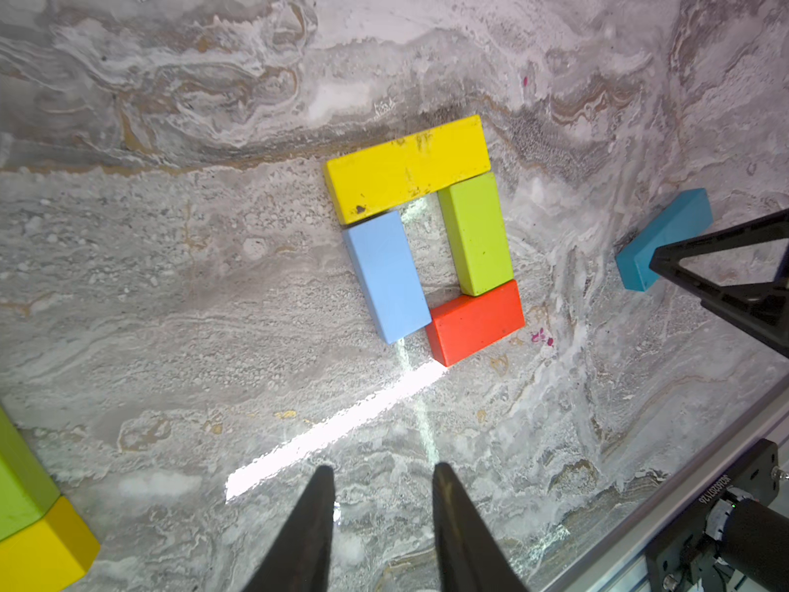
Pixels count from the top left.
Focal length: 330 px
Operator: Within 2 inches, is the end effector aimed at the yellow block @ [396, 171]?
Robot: No
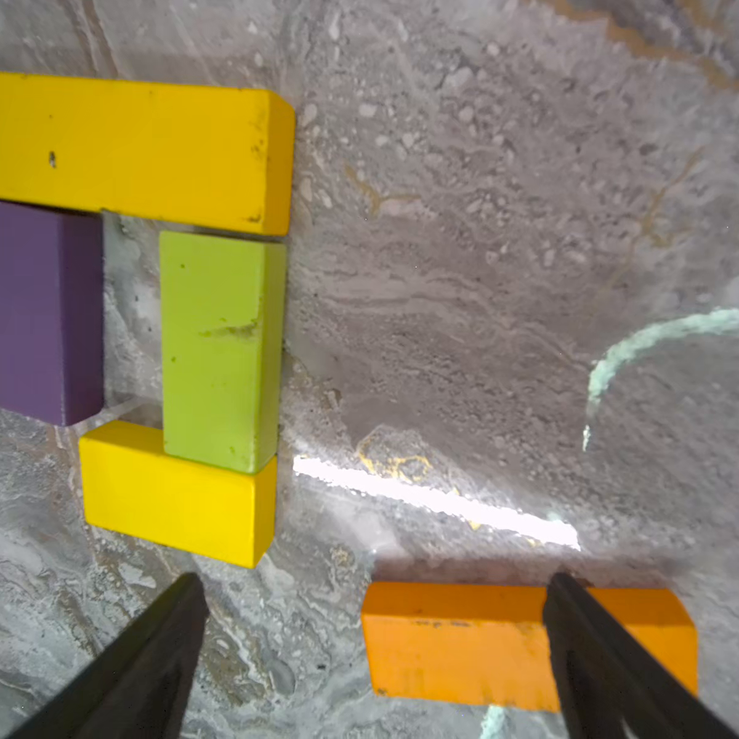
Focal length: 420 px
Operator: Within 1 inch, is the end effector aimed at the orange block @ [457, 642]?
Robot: No
